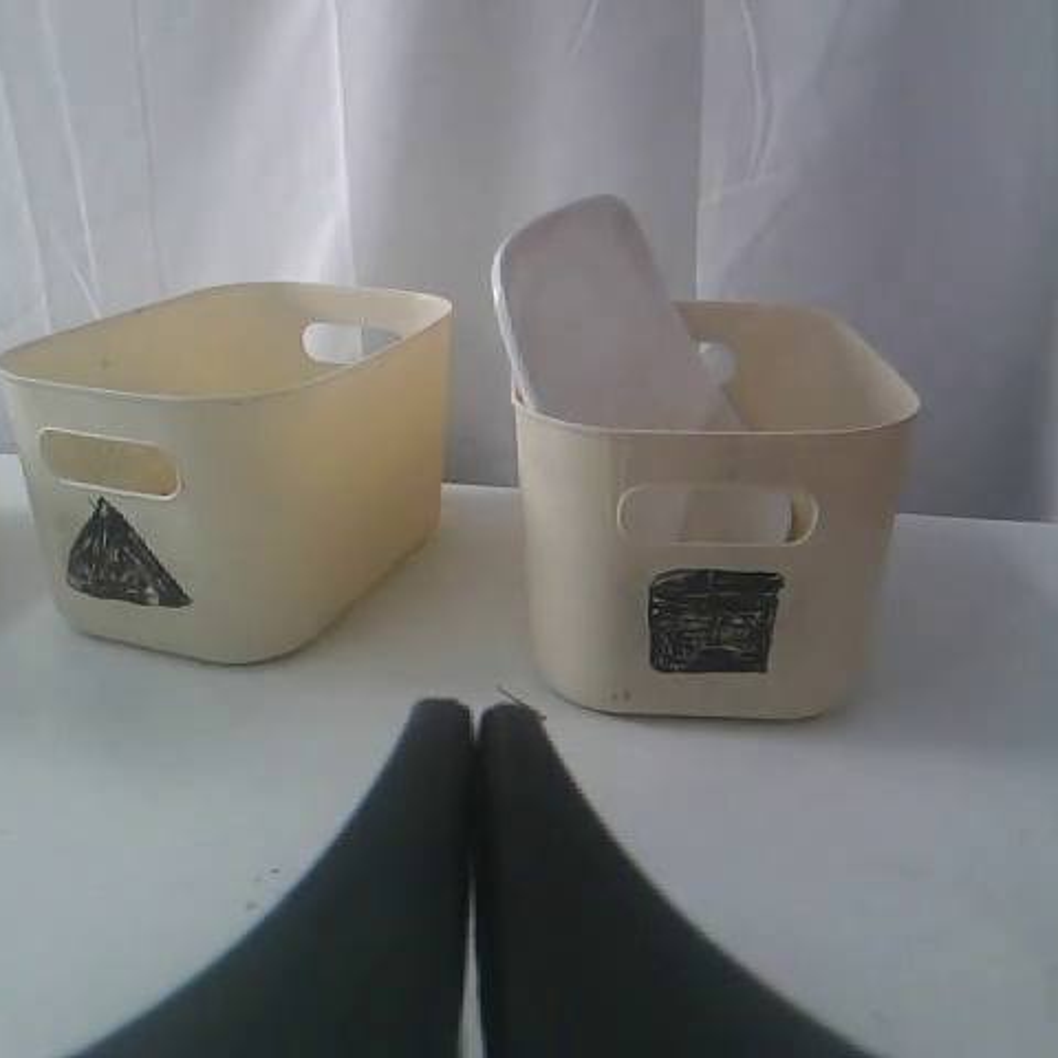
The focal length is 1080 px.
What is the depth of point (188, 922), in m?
0.379
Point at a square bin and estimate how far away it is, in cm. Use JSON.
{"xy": [574, 594], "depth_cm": 45.9}
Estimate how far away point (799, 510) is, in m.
0.454
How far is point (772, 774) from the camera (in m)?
0.442
